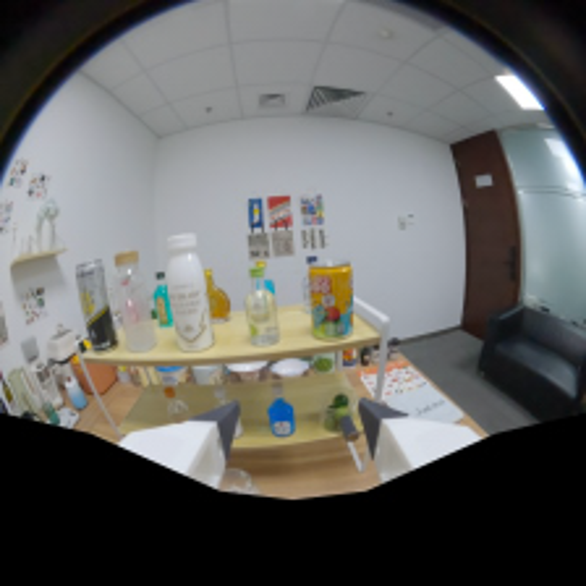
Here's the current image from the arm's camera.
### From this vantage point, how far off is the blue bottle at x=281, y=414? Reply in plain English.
12.1 inches or so.

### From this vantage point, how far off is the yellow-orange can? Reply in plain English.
10.3 inches or so.

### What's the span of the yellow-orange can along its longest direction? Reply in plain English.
around 3.6 inches

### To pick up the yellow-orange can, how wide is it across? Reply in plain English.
roughly 1.9 inches

